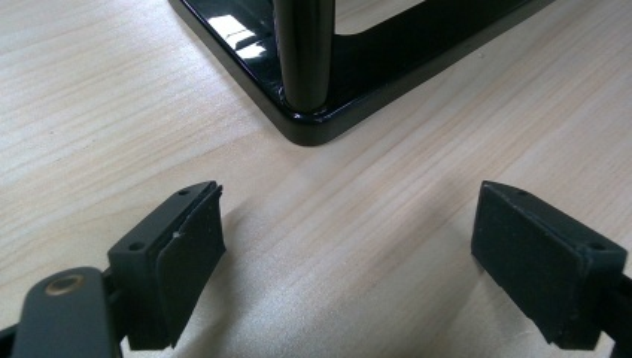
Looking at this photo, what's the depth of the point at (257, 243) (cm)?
Its depth is about 10.3 centimetres.
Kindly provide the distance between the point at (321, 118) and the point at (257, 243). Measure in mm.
47 millimetres or so.
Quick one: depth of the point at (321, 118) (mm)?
I'd estimate 112 millimetres.
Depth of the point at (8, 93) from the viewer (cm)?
Looks like 13.2 centimetres.
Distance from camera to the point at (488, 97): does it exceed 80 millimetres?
yes
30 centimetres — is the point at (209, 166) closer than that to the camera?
yes
